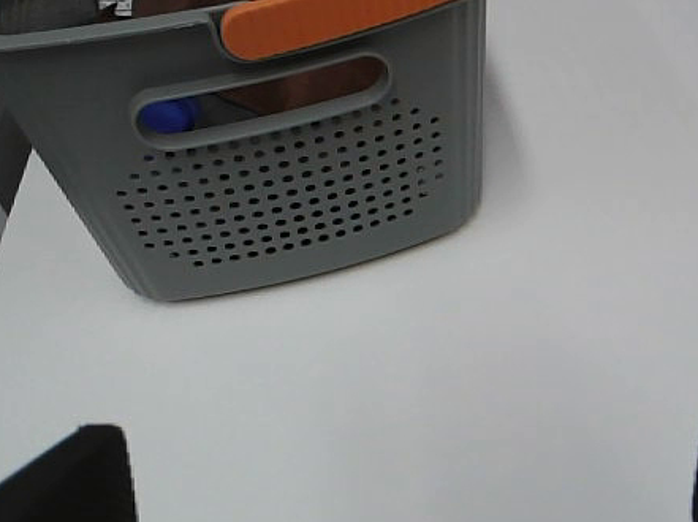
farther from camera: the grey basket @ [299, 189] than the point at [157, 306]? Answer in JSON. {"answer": false}
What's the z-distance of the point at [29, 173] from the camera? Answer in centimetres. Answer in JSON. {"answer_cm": 58.9}
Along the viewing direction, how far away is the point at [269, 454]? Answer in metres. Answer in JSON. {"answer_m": 0.406}
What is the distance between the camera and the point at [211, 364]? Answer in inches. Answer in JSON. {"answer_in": 17.7}
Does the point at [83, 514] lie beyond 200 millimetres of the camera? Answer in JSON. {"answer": false}
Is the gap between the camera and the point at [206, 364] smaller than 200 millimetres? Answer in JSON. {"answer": false}
